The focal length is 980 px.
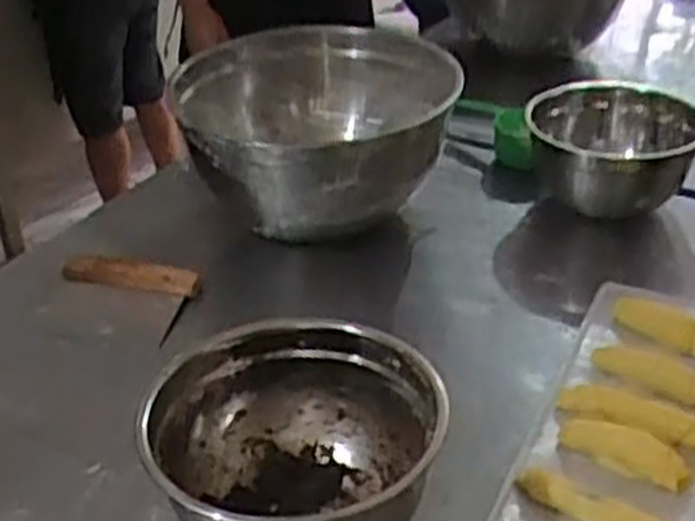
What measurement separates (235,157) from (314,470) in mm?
309

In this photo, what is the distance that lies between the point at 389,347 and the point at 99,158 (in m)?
1.709

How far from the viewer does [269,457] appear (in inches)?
30.74

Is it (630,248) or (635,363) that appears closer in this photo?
(635,363)

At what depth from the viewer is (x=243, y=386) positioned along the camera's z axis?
2.459 feet

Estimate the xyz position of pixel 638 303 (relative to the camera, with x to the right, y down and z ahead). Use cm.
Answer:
(26.7, 3.9, 91.0)

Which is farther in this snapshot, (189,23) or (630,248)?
(189,23)

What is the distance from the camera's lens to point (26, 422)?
2.937 feet

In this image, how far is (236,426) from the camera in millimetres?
767

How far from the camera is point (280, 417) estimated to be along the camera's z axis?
77.8cm

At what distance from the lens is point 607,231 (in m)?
1.037

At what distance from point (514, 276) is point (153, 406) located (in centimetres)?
46.8

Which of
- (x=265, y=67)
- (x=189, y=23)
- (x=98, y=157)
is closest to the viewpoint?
(x=265, y=67)

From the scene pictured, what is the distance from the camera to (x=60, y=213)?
244.5cm

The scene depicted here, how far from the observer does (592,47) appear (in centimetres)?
146.3

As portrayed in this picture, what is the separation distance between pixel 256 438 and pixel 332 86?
0.430 meters

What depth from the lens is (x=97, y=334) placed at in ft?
3.120

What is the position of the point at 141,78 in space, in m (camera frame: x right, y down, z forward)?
(-0.490, -0.433, 2.325)

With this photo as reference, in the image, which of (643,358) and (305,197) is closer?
(643,358)

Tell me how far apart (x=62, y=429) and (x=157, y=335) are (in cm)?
13.1

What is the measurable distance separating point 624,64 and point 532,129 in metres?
0.731

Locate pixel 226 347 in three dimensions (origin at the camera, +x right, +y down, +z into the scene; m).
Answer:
(-0.090, 0.065, 0.728)

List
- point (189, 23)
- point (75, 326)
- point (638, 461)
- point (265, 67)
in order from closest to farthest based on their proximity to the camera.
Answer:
point (638, 461)
point (75, 326)
point (265, 67)
point (189, 23)
